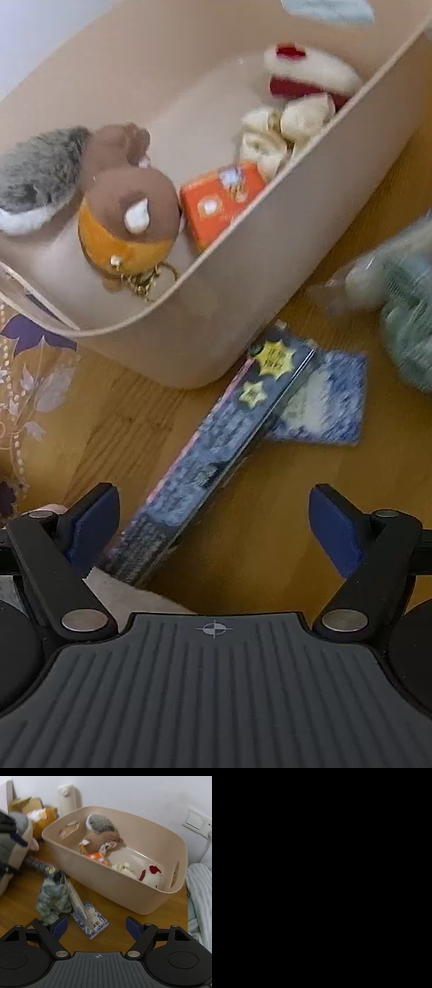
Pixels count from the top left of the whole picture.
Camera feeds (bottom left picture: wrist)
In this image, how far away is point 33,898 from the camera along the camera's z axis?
23.4 centimetres

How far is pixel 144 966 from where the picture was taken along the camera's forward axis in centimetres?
4.5

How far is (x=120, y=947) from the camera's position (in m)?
0.205

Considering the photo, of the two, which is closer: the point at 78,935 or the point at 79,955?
the point at 79,955

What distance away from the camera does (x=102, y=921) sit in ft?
0.752

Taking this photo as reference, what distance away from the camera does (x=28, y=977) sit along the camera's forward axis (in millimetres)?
31

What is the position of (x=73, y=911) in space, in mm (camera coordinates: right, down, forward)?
(-65, 59, 231)

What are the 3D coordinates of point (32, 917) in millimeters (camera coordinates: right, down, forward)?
(-152, 71, 210)

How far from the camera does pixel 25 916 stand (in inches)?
8.16

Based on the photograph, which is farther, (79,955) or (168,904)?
(168,904)

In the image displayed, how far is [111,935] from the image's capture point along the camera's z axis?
219 mm

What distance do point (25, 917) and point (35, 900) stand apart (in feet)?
0.151

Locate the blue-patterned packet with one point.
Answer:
(94, 922)

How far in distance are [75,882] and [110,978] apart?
25.1cm

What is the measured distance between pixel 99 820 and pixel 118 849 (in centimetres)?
9.7

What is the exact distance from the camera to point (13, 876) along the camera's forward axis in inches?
10.55

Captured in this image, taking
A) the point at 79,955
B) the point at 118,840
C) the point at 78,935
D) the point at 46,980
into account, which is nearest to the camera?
the point at 46,980

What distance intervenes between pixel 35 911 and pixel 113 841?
0.251 metres
